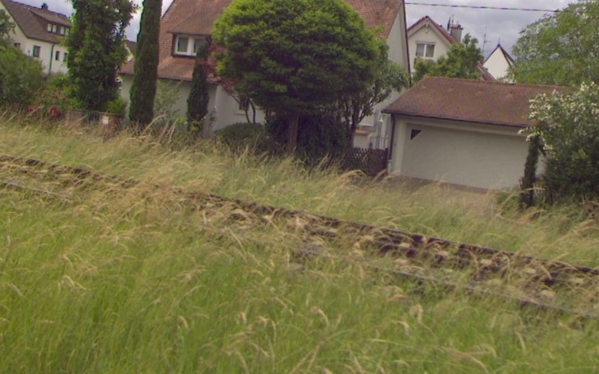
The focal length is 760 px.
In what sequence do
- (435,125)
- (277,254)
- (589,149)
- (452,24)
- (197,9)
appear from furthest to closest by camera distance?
(452,24) > (197,9) > (435,125) > (589,149) > (277,254)

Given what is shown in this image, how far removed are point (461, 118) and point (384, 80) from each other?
143 inches

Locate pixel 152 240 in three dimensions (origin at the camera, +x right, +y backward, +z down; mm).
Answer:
(-941, -4949, 327)

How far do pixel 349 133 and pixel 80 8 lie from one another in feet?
38.9

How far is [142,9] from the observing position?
31621 mm

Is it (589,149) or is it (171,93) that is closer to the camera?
(589,149)

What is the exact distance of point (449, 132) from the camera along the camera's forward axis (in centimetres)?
2982

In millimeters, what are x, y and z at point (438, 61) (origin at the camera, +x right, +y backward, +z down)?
(8003, -43302, -6941)

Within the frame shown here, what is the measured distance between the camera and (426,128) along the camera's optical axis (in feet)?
99.6

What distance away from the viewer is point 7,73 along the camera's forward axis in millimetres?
32159

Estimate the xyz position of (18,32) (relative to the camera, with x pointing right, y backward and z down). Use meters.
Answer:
(-29.14, -79.38, -15.53)

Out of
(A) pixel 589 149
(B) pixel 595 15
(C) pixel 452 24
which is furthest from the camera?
(C) pixel 452 24

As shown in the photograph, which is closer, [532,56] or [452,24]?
[532,56]

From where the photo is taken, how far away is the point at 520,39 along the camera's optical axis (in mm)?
38716

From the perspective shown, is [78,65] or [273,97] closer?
[273,97]

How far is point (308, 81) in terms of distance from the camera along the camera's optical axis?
23.8m

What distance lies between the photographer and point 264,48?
23.3 meters

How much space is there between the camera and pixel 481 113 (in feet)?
95.1

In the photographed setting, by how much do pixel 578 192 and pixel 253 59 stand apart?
33.8 feet

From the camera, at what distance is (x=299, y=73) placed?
25094mm

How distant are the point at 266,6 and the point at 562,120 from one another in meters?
9.55

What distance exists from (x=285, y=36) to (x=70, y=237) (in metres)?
19.0

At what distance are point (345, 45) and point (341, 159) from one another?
5213 mm
